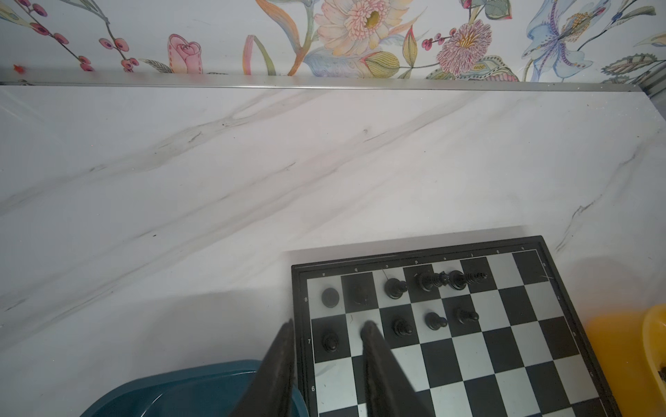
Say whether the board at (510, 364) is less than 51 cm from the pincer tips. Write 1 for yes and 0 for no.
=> 1
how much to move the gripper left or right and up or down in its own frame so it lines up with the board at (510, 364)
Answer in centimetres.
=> right: 18.7 cm, then down: 15.8 cm
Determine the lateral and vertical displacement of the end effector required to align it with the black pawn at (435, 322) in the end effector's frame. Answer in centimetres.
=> right: 10.8 cm, then down: 11.7 cm
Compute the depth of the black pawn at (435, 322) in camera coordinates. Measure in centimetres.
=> 23.4 cm
